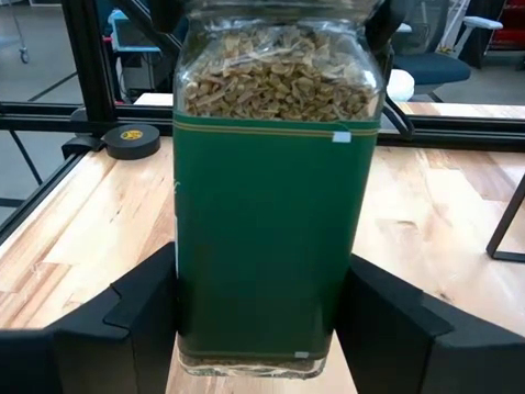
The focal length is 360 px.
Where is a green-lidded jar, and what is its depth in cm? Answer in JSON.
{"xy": [280, 88], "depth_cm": 6.6}
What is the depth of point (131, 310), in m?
0.07
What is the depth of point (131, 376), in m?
0.06
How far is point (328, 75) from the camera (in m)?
0.06
